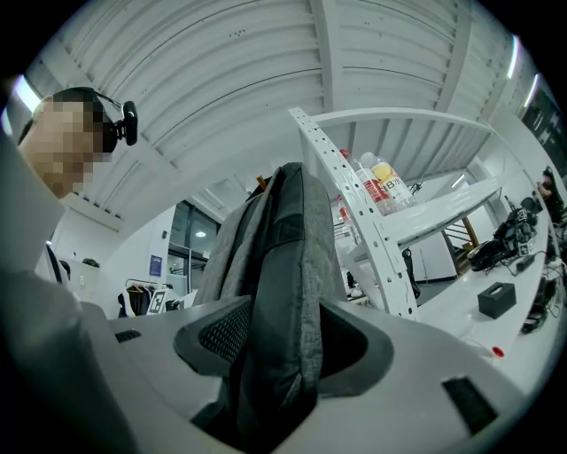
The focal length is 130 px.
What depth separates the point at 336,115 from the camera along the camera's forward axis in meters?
0.35

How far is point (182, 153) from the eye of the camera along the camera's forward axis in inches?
46.71

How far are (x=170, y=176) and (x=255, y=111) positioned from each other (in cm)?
125.2

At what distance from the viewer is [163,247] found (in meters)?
2.56

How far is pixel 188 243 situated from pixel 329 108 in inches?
189.39

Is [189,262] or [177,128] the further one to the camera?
[189,262]

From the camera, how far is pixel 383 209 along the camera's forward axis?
0.21 meters

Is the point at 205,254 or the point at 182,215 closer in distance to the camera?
the point at 182,215

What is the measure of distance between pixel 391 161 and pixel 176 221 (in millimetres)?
4932

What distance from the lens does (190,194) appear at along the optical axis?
1457 millimetres

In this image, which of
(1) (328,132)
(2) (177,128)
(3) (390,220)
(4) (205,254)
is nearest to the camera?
(3) (390,220)

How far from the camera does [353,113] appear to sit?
0.34 m

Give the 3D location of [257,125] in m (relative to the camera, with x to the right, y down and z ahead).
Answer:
(-0.278, -1.075, 1.173)

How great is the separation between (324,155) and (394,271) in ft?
0.89

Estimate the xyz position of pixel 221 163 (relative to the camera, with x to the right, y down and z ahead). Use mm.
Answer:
(-658, -684, 1242)

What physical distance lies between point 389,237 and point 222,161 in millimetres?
1500

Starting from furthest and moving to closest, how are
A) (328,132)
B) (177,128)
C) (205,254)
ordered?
(205,254), (177,128), (328,132)

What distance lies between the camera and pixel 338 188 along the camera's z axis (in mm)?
242

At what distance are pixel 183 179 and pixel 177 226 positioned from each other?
3.17 m

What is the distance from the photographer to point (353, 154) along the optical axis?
0.52 metres

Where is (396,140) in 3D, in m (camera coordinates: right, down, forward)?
(0.536, -0.424, 0.457)

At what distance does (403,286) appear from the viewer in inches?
5.90

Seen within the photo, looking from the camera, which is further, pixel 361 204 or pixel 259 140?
pixel 259 140
